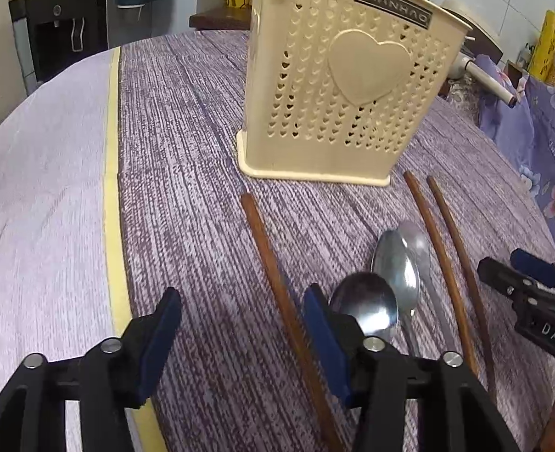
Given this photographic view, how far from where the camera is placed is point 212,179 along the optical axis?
193 millimetres

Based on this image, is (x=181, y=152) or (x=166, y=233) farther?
(x=181, y=152)

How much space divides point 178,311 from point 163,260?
4.8 cm

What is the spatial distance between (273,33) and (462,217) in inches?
9.15

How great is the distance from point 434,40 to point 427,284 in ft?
0.522

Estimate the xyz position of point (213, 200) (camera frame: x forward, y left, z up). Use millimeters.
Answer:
(183, 42, 17)

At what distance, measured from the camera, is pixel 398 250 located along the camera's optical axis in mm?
160

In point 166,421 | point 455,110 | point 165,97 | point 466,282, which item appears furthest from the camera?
point 455,110

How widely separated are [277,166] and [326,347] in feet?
0.468

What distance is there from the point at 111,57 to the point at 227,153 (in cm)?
30.6

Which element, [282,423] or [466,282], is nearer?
[282,423]

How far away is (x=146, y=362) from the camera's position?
7.0 centimetres

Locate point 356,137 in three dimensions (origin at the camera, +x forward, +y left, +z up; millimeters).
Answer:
(189, -58, 62)

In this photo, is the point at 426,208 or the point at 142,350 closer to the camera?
the point at 142,350

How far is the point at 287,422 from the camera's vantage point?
0.108 meters

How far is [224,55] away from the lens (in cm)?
37.0

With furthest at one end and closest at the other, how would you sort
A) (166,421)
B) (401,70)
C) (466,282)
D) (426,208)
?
(426,208) > (466,282) > (401,70) > (166,421)

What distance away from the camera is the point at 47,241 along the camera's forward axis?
132mm

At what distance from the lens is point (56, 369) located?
0.058 metres

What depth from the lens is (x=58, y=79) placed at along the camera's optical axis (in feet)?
0.853

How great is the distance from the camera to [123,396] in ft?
0.190

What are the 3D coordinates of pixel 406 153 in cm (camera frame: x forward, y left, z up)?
(28.0, -14.4, 7.7)

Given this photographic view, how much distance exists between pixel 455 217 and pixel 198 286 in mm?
235
